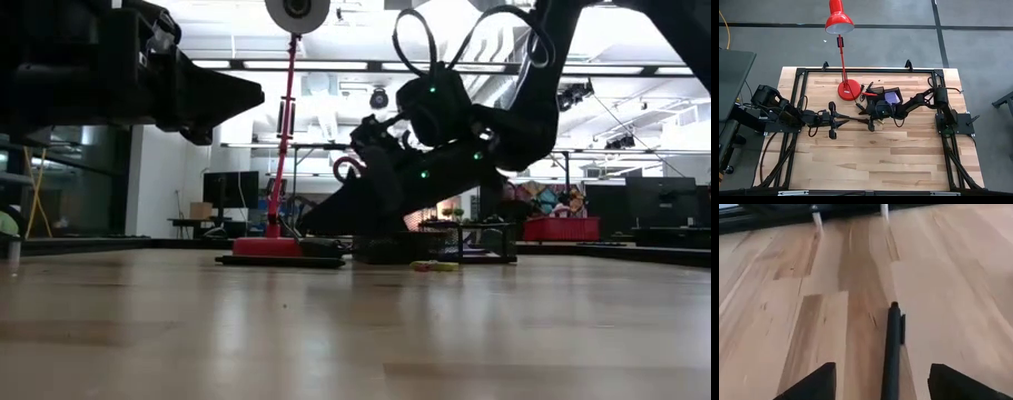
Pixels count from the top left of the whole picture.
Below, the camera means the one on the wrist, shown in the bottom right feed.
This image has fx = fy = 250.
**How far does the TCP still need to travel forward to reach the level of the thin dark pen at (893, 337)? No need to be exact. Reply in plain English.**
0.07 metres from the fingertips.

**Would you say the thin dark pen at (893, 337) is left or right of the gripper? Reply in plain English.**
Right, no doubt.

